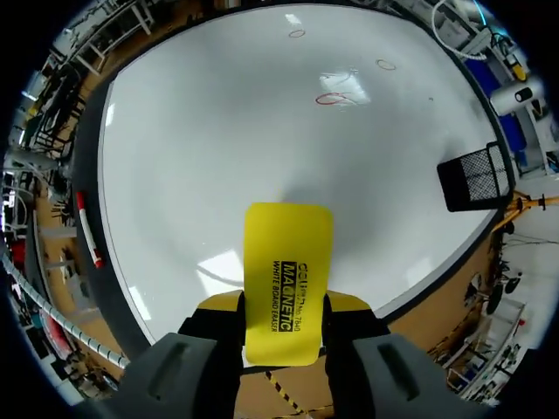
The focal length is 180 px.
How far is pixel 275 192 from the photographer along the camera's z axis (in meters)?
0.180

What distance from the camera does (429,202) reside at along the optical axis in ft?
0.603

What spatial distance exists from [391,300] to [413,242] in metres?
0.076

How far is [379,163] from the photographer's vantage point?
0.603ft

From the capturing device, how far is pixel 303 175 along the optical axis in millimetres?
181

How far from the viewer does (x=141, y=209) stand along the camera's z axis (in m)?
0.175

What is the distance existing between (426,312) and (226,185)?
0.331m

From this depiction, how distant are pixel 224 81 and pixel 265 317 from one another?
0.846ft

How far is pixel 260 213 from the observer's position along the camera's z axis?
100mm

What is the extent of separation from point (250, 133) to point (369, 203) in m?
0.147

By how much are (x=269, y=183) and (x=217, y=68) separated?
0.630 ft

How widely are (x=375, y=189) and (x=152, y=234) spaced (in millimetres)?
258

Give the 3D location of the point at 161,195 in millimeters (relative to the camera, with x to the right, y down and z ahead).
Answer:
(-141, -21, 177)

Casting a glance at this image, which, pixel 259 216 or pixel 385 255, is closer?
pixel 259 216

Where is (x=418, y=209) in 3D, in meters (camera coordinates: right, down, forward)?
(0.166, -0.005, 0.183)

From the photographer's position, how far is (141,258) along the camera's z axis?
17.2cm

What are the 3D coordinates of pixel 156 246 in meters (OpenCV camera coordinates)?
(-0.147, 0.038, 0.174)

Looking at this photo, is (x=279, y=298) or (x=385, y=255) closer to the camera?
(x=279, y=298)

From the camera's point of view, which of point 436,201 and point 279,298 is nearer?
point 279,298

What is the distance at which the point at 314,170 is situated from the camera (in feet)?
0.595

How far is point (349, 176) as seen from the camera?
0.597 ft
